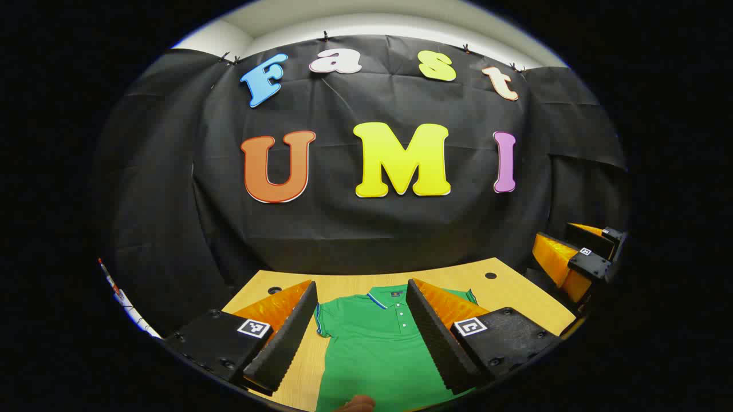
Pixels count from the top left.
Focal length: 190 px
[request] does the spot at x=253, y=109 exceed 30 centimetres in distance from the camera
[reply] Yep.
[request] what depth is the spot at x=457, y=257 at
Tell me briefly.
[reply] It's roughly 64.2 centimetres from the lens.
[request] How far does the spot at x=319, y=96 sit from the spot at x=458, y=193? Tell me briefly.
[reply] About 67.4 centimetres.
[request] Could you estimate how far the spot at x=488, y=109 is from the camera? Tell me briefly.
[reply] Maybe 54.3 centimetres.
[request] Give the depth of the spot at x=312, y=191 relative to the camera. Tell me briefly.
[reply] Looks like 61.0 centimetres.
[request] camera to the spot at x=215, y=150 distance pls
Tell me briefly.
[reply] About 52.8 centimetres from the camera.
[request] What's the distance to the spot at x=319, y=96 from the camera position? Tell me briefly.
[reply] Approximately 56.7 centimetres.
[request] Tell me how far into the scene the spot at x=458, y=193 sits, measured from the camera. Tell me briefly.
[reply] The depth is 60.5 centimetres.
